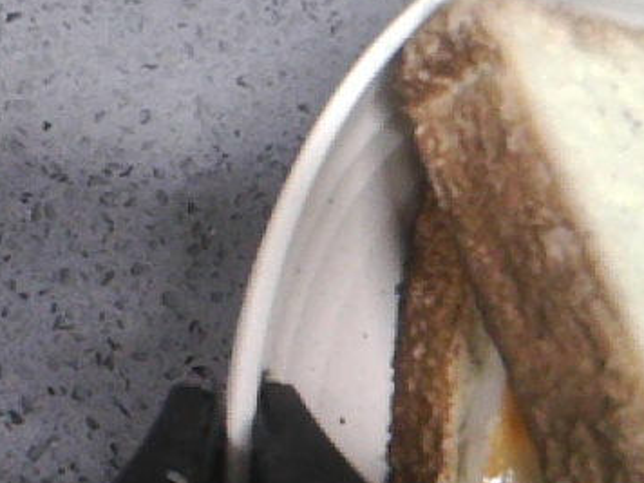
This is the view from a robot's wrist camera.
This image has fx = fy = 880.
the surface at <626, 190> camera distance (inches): 5.3
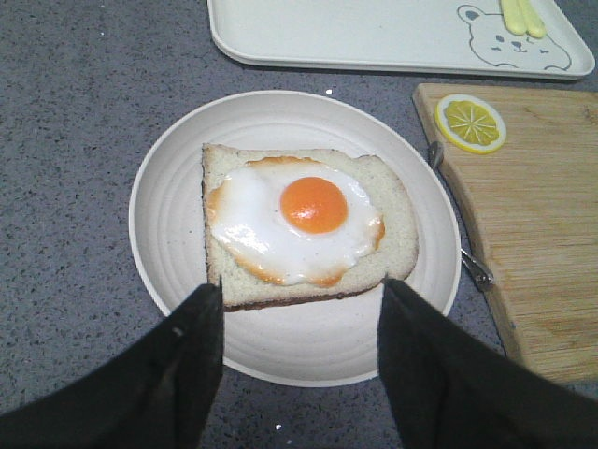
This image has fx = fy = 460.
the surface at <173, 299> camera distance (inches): 9.5
